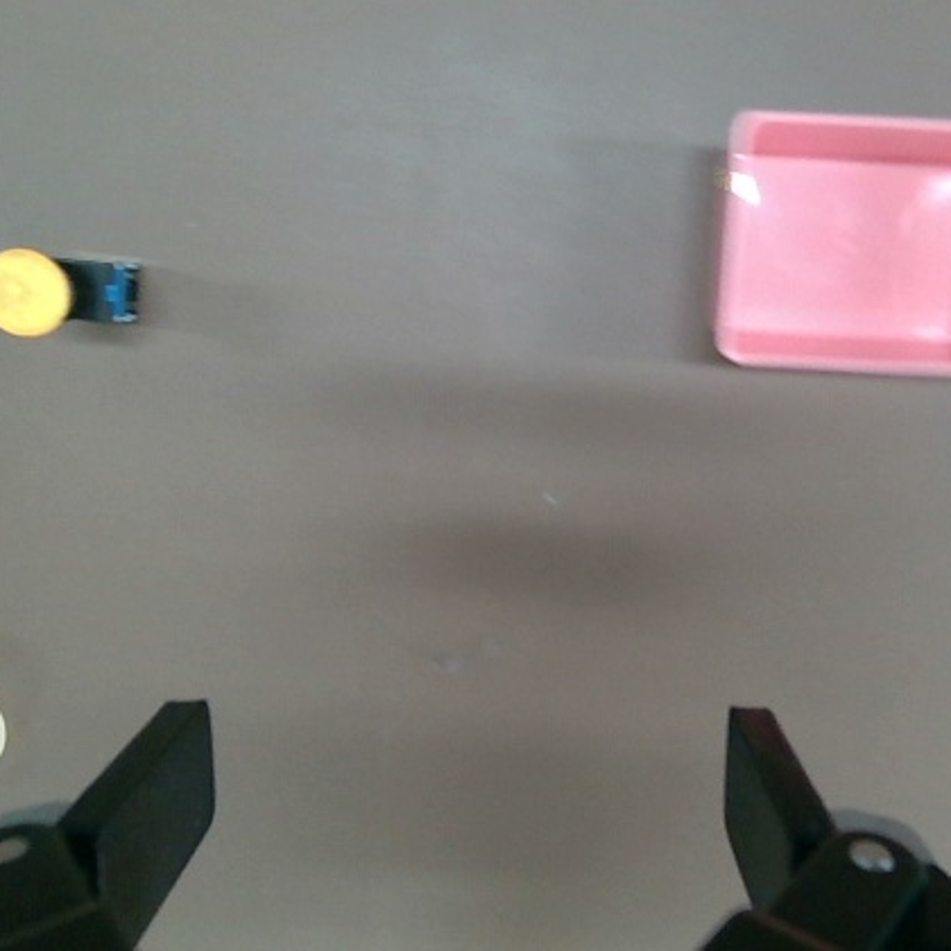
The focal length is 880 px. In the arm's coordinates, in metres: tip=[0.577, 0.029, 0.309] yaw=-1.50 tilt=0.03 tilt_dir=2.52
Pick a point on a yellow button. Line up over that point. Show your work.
Yellow button: at (23, 288)
Where the gripper would land: (520, 442)
Error right in the image ≈ -0.216 m
Error up in the image ≈ 0.084 m
Image right, in the arm's axes = (cos(yaw), sin(yaw)) = (cos(-1.50), sin(-1.50)) = (0.071, -0.997)
Image up, in the arm's axes = (-sin(yaw), cos(yaw)) = (0.997, 0.071)
Move = error right × image right + error up × image up = -0.216 × (0.071, -0.997) + 0.084 × (0.997, 0.071) = (0.068, 0.221) m
New position = tip + move = (0.577, 0.029) + (0.068, 0.221) = (0.645, 0.250) m
Length of the move = √(0.068² + 0.221²) = 0.231 m
Already lined up (within 0.02 m)? 0.231 ≥ 0.02, so no
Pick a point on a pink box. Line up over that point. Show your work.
Pink box: at (888, 243)
Where the gripper would land: (520, 442)
Error right in the image ≈ 0.193 m
Error up in the image ≈ 0.105 m
Image right, in the arm's axes = (cos(yaw), sin(yaw)) = (cos(-1.50), sin(-1.50)) = (0.071, -0.997)
Image up, in the arm's axes = (-sin(yaw), cos(yaw)) = (0.997, 0.071)
Move = error right × image right + error up × image up = 0.193 × (0.071, -0.997) + 0.105 × (0.997, 0.071) = (0.118, -0.185) m
New position = tip + move = (0.577, 0.029) + (0.118, -0.185) = (0.695, -0.156) m
Length of the move = √(0.118² + (-0.185)²) = 0.219 m
Already lined up (within 0.02 m)? 0.219 ≥ 0.02, so no
